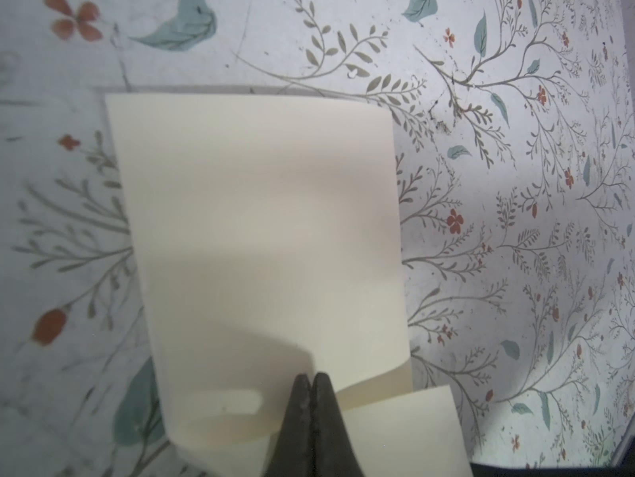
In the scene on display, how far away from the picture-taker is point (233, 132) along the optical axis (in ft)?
0.293

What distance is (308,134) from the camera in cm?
10.4

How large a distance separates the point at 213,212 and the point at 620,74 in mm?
532

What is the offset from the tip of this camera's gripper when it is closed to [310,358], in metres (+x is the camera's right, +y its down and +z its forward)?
(0.000, -0.008, 0.006)

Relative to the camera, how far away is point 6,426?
0.060 m

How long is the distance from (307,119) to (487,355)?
166 mm

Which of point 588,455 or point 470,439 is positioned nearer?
point 470,439

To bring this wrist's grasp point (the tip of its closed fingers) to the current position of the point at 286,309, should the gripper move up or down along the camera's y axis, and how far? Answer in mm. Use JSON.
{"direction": "up", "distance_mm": 26}

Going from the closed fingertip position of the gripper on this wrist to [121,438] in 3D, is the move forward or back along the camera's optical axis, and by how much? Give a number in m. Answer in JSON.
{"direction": "back", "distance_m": 0.023}

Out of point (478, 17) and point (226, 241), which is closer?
point (226, 241)

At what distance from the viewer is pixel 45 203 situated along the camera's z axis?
0.215 ft

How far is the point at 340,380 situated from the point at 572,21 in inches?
15.28

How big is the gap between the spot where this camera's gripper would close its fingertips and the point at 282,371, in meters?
0.011

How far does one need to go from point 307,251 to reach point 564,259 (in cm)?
25.1

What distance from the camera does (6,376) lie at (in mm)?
61

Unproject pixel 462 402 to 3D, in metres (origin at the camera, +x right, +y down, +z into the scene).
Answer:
(0.081, 0.085, 0.151)

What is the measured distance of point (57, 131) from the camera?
0.220 feet

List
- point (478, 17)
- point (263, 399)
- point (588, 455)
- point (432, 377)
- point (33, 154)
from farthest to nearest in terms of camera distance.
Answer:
point (588, 455)
point (478, 17)
point (432, 377)
point (263, 399)
point (33, 154)

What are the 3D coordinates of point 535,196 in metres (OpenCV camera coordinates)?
(0.168, -0.030, 0.210)

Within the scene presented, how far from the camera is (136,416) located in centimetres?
7.4

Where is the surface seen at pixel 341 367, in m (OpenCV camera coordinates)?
(0.009, 0.048, 0.108)

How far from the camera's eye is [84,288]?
6.9 cm

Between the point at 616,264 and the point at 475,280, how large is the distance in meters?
0.280

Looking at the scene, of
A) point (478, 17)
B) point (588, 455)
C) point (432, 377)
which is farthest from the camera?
point (588, 455)

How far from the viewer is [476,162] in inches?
6.66

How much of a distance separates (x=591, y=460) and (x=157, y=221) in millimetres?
380
